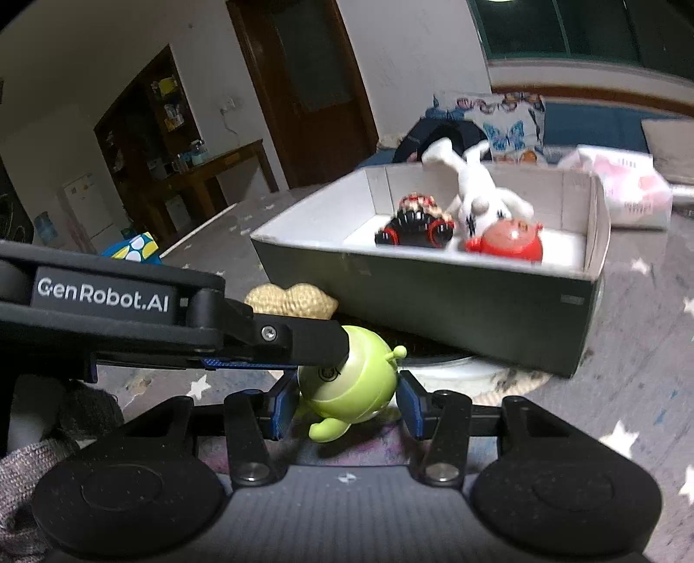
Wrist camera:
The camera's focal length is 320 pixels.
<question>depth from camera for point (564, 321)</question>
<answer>The depth of point (564, 321) is 0.14 meters.</answer>
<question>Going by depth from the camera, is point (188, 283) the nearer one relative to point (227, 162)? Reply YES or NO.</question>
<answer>YES</answer>
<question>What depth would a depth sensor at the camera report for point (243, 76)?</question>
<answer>Point (243, 76) has a depth from the camera of 2.00 meters.</answer>
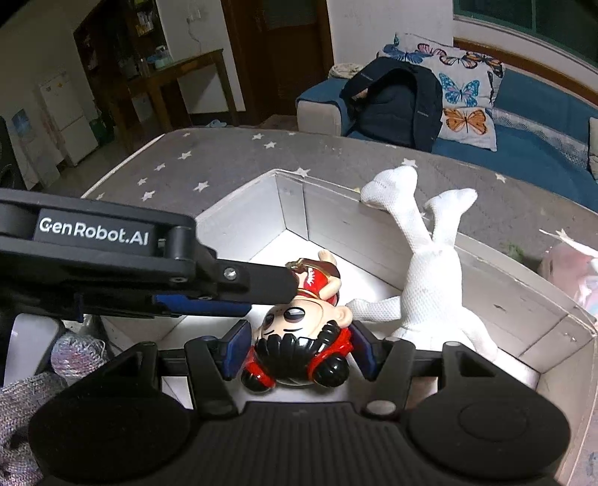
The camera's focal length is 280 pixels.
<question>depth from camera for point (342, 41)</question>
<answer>The depth of point (342, 41) is 1.38 meters.</answer>
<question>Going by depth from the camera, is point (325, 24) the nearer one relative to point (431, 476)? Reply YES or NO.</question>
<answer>NO</answer>
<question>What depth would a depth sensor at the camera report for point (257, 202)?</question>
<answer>Point (257, 202) has a depth from the camera of 0.23 meters.</answer>
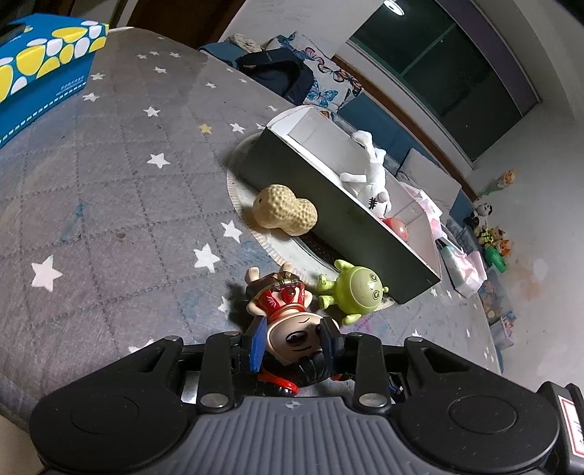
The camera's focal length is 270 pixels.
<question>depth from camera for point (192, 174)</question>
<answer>The depth of point (192, 174) is 0.26 meters.</answer>
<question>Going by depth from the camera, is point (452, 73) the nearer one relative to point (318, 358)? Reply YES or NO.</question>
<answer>NO</answer>
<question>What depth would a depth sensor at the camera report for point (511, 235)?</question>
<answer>Point (511, 235) has a depth from the camera of 1.90 meters.</answer>
